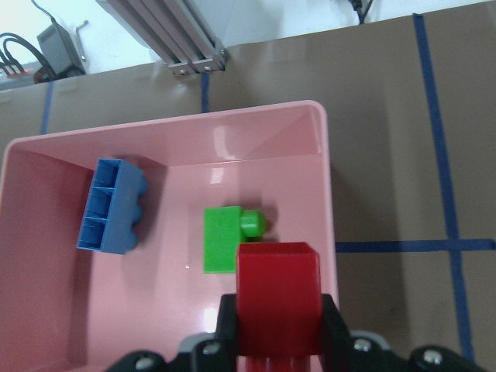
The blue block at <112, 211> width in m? 0.057
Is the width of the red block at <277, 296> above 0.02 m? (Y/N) Y
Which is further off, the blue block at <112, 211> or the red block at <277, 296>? blue block
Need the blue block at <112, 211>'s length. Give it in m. 0.094
